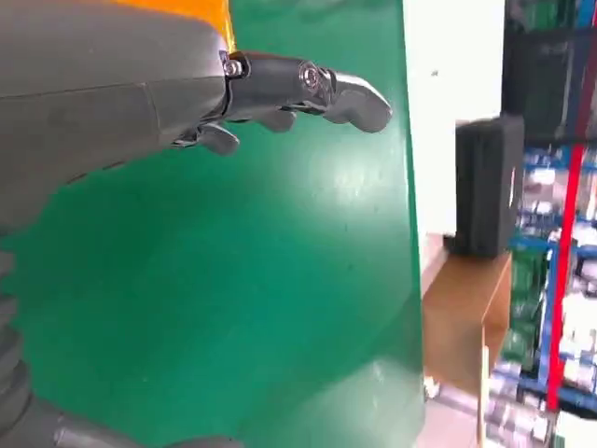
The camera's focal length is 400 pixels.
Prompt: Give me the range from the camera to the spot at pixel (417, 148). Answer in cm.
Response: Roughly 64.2 cm.

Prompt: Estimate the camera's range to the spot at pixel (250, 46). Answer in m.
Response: Roughly 0.347 m.

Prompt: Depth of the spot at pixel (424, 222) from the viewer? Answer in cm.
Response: Roughly 70.1 cm.

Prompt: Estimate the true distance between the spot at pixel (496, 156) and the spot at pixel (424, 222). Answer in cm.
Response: Roughly 19.3 cm.

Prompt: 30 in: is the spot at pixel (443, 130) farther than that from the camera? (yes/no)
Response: No.

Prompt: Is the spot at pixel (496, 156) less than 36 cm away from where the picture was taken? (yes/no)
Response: No.

